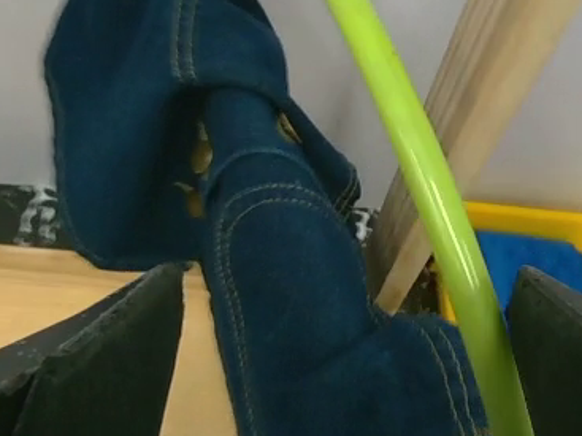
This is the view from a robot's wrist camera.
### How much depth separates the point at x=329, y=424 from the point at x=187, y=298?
Roughly 42.6 cm.

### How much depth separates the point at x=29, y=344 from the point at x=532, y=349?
Roughly 2.5 cm.

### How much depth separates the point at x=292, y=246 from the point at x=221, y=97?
Roughly 4.1 cm.

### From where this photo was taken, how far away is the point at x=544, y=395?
Roughly 11.9 cm.

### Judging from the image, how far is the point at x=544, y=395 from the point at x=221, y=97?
Roughly 20.0 cm.

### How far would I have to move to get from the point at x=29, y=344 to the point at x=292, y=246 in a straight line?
Roughly 14.2 cm.

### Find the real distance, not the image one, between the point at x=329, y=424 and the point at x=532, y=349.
Roughly 10.0 cm.

